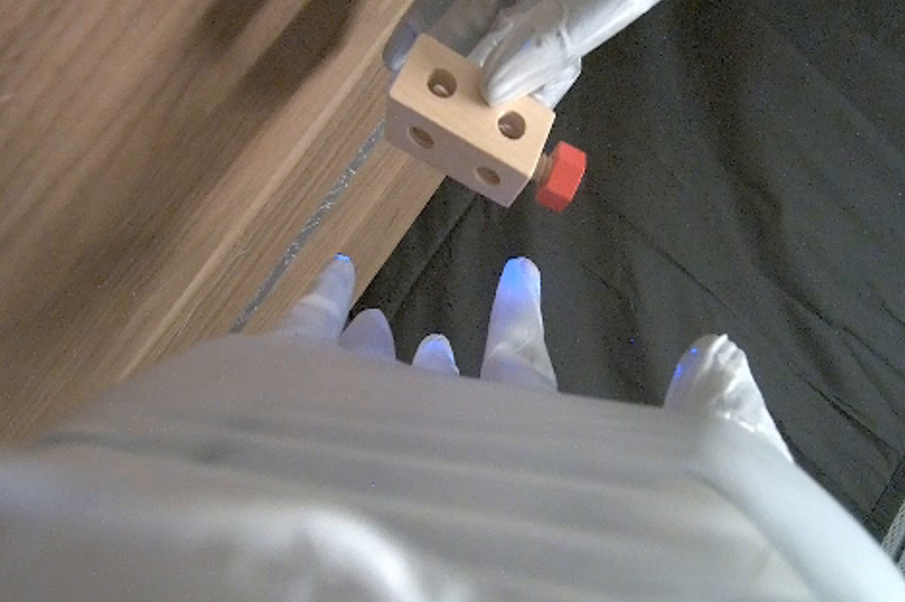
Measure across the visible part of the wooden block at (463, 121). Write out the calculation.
Physical size ≈ 6.1 cm
Edge pixels: (395, 81), (537, 164)
Size in pixels = √((537 − 395)² + (164 − 81)²) = 164 px
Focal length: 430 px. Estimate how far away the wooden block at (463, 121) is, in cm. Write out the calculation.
Distance = focal length × physical size / size in pixels = 430 × 6.1 / 164 = 16.0 cm
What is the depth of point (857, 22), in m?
0.69
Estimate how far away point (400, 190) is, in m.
0.51
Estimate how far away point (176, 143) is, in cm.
20.7
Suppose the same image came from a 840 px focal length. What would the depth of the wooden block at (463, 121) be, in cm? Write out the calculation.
Distance = focal length × physical size / size in pixels = 840 × 6.1 / 164 = 31.2 cm
